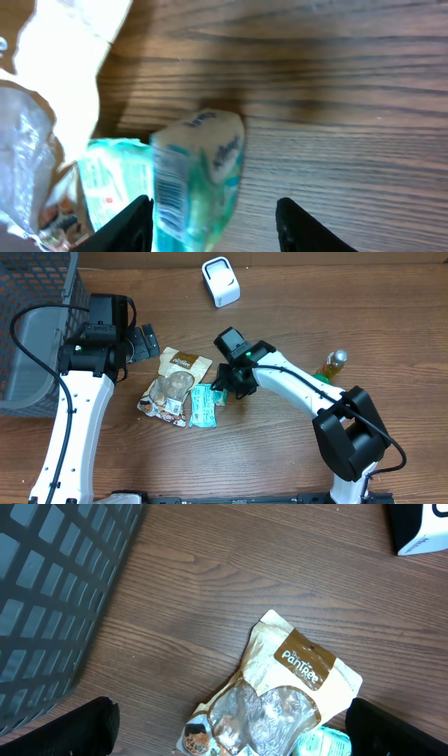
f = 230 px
**From what the wrist cam shows, up or down to be dead-on the small tissue pack @ column 199, row 168? Reply in plain English.**
Pointing the TCP at the small tissue pack @ column 199, row 168 means moving it in the image up.

**Tell me the sideways distance I'd have to cover to line up with the small tissue pack @ column 199, row 168. A rough figure will do. Reply in plain English.**
For the fingers to line up with the small tissue pack @ column 199, row 168, the hand should shift 1 cm left.

